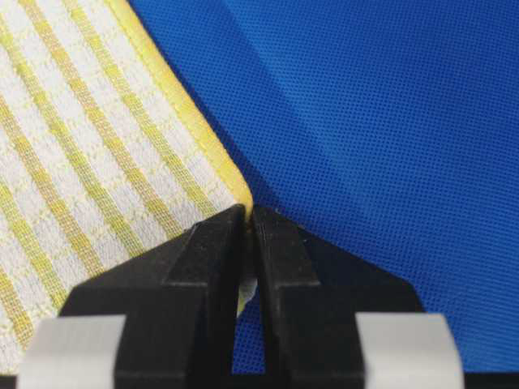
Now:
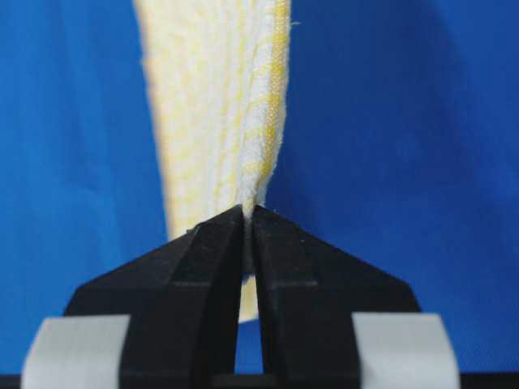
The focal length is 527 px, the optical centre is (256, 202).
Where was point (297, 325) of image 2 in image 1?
on the gripper
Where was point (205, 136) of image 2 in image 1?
out of view
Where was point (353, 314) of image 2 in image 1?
on the gripper
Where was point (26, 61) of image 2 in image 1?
out of view
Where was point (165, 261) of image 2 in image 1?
on the gripper
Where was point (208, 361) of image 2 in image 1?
on the gripper
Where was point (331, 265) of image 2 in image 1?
on the gripper
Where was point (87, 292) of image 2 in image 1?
on the gripper
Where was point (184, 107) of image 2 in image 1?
out of view
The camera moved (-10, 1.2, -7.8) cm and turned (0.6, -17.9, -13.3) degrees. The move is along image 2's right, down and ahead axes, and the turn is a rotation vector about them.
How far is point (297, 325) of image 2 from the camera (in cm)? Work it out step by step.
Match in image 1: it moves with the camera, so can't triangulate
Depth by eye: about 8.2 cm
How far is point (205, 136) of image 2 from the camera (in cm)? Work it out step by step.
Match in image 1: out of view, so can't triangulate
Depth by eye: about 29.1 cm
